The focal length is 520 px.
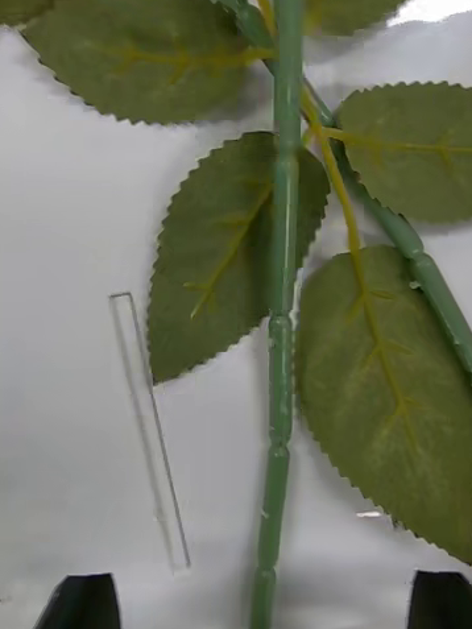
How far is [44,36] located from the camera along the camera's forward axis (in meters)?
0.111

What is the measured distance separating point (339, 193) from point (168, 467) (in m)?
0.078

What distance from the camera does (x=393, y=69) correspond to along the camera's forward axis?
0.116 meters

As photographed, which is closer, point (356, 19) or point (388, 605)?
point (356, 19)

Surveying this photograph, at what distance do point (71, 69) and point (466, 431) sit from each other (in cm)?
12.1

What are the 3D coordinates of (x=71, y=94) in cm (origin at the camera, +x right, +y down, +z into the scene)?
(-3.6, -4.8, 11.6)

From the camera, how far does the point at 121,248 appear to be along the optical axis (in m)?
0.122

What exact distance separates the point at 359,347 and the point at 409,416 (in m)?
0.021

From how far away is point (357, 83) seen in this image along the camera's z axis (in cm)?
11.5

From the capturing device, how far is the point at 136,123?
0.382 feet

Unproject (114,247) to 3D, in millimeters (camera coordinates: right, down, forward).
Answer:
(-28, -16, 122)

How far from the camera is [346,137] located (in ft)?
0.358

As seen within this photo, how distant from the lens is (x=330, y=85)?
11.5 cm

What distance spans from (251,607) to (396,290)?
0.087 metres

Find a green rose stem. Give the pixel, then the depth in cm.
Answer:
(277, 343), 11.8 cm

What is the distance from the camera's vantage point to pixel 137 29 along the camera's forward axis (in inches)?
4.27
